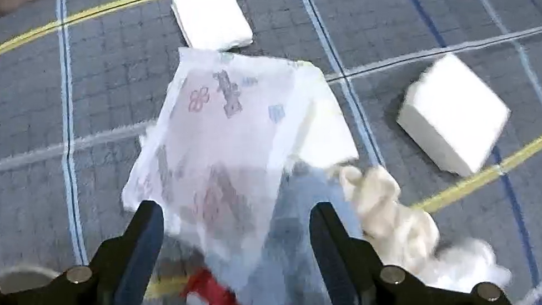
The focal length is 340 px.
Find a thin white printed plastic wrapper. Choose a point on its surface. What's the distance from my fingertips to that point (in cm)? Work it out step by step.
Where the fingertips would meet: at (234, 203), depth ≈ 13.1 cm
Thin white printed plastic wrapper: at (220, 143), depth ≈ 15.2 cm
Ahead = object depth - fingertip depth = 15.2 - 13.1 = 2.1 cm
Right of the fingertips ≈ -0.6 cm
Down from the fingertips ≈ -2.2 cm
Distance = sqrt(ahead^2 + right^2 + down^2) = sqrt(2.1^2 + (-0.6)^2 + (-2.2)^2) = 3.1 cm
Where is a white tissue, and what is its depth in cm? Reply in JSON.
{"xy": [452, 115], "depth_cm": 19.5}
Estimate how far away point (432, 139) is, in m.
0.200
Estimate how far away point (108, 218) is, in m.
0.203
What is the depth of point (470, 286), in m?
0.140
